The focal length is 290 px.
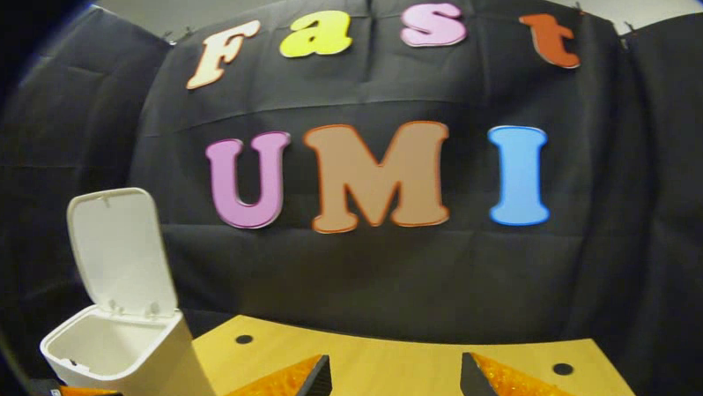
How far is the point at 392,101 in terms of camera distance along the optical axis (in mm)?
742

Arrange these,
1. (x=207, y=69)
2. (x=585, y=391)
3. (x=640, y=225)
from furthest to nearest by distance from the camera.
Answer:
(x=207, y=69) > (x=640, y=225) > (x=585, y=391)

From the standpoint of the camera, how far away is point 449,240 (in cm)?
68.8

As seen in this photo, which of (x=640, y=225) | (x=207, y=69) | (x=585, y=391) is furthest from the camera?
(x=207, y=69)

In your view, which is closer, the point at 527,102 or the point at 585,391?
the point at 585,391

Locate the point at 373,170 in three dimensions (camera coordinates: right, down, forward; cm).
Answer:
(5.4, -8.1, 73.8)

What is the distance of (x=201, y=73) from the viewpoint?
901 millimetres

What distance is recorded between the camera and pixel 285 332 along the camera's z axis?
75.3 cm

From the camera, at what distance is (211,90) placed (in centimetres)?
87.9

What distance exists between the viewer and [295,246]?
77.8cm

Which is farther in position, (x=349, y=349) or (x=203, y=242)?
(x=203, y=242)

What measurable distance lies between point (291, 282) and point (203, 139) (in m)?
0.601

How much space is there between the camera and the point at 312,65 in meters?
0.811

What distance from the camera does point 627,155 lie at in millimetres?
585

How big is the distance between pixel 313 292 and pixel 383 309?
0.204m

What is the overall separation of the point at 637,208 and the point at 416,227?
28.01 inches

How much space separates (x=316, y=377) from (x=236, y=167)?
0.819 m

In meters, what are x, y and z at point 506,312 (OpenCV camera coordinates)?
(0.415, 0.332, 0.638)

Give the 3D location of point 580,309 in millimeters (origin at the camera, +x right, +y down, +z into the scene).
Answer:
(654, 326, 583)

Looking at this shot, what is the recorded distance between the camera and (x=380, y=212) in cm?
72.8

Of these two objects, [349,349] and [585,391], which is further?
[349,349]

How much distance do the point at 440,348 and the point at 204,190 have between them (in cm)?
87.4

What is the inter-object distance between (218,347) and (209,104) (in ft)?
2.822
